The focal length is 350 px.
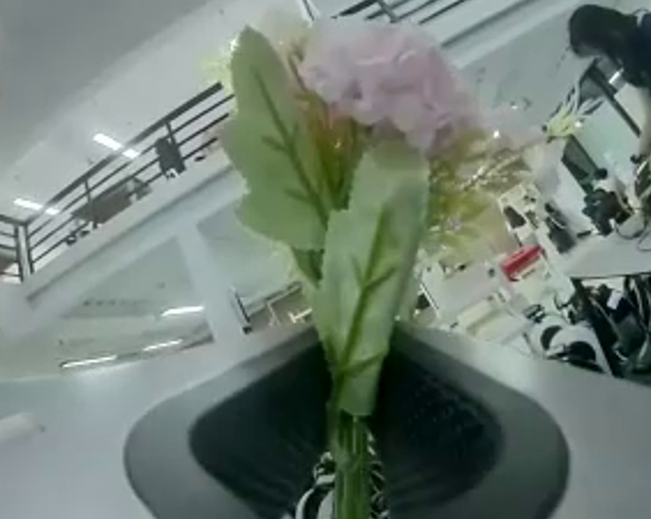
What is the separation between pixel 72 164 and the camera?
5.91 m

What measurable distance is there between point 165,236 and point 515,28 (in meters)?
3.68

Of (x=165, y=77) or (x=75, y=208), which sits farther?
(x=165, y=77)

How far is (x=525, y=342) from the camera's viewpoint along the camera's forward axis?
219.5cm

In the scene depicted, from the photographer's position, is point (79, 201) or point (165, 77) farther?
point (165, 77)

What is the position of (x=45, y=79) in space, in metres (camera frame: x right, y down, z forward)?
(-3.753, -2.025, 3.525)

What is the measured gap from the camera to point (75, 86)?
3554mm

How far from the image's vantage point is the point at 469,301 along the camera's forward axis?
8.232 ft

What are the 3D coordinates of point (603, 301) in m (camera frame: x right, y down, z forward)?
(1.581, 0.341, 1.726)

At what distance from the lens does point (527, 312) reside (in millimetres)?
2234

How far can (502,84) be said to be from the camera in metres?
3.31

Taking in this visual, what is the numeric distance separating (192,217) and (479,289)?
2404mm

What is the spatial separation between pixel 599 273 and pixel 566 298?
1.24 metres

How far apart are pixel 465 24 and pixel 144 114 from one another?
554.7 cm

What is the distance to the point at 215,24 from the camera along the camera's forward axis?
4.38 m

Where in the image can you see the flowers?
(384, 88)

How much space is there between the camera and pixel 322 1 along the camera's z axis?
10.360 feet
